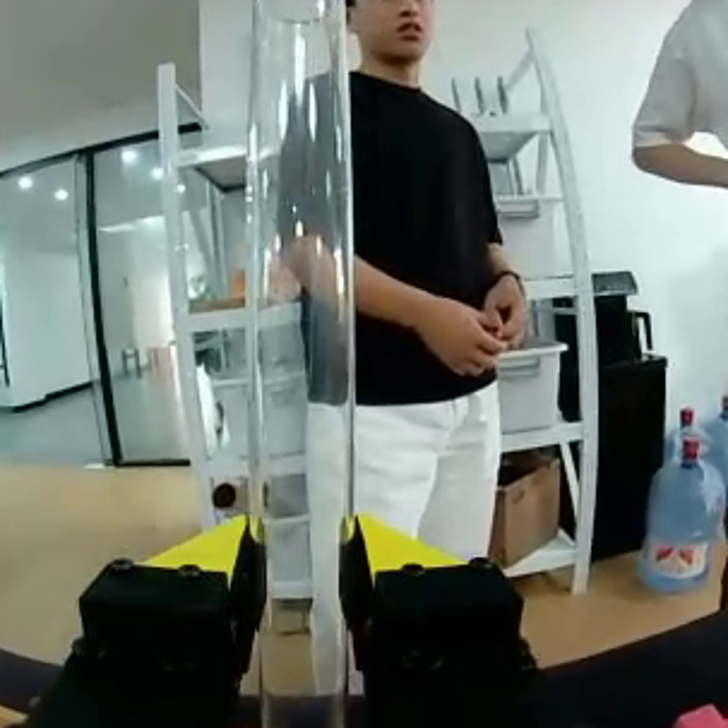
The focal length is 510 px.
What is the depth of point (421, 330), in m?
0.752
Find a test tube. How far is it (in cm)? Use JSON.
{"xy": [296, 126], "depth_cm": 9.5}
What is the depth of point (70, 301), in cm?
348.6
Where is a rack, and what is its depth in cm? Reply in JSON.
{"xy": [527, 207], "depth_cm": 125.7}
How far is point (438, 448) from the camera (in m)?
0.837
